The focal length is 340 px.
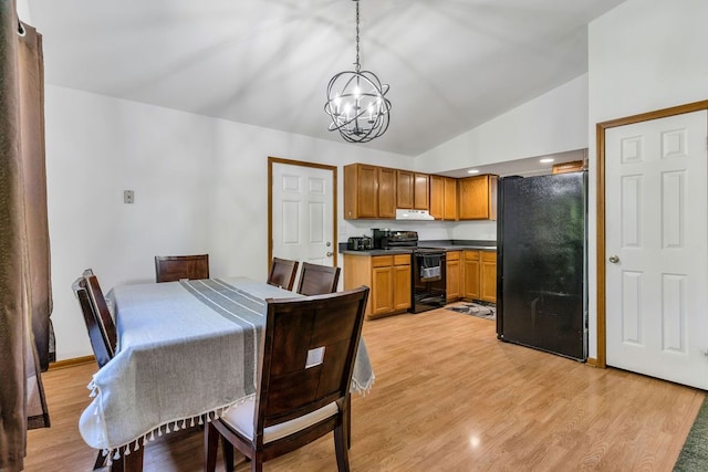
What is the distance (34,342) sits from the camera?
1053mm

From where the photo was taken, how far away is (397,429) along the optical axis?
79.4 inches

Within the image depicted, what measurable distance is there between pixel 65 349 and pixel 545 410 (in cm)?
375

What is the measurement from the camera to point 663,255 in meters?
2.62

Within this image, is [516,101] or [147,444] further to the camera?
[516,101]

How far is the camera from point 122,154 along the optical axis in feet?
10.3

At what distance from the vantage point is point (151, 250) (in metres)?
3.27

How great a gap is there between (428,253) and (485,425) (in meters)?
2.91

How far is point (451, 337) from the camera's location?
144 inches

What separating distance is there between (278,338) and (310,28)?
246 cm

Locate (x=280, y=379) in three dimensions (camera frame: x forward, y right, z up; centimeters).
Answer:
(118, -25, -49)

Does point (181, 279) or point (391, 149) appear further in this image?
point (391, 149)

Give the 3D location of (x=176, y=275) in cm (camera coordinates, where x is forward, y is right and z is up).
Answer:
(298, -154, -35)

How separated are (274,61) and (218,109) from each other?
92 cm

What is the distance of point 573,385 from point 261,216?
331 cm

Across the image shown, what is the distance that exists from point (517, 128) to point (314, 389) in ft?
14.0

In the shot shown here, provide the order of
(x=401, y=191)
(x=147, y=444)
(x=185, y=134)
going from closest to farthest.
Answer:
(x=147, y=444) < (x=185, y=134) < (x=401, y=191)

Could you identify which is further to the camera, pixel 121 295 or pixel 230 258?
pixel 230 258

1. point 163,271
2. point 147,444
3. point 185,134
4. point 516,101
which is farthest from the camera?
point 516,101

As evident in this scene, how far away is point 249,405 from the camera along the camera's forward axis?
1396 millimetres

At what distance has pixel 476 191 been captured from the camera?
5598mm

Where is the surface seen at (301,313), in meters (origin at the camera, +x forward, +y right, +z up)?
(1.12, -0.17, -0.25)

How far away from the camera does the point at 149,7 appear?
7.19 ft
